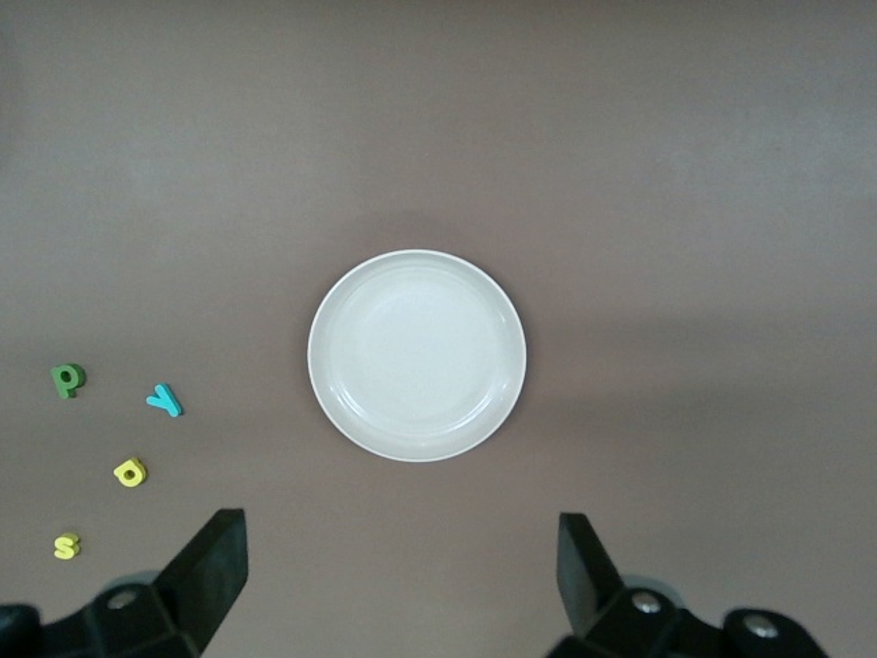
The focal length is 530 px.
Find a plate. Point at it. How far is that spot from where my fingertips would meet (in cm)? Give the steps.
Where the fingertips would meet: pixel (407, 524), depth ≈ 16.4 cm
Plate: pixel (418, 348), depth ≈ 50.0 cm
Forward = object depth − fingertip depth = 50.0 − 16.4 = 33.6 cm
Right of the fingertips ≈ -1.1 cm
Down from the fingertips ≈ -4.3 cm
Distance = √(forward² + right² + down²) = √(33.6² + (-1.1)² + (-4.3)²) = 33.9 cm
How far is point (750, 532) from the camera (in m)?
0.534
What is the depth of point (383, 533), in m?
0.540
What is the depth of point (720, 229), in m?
0.483
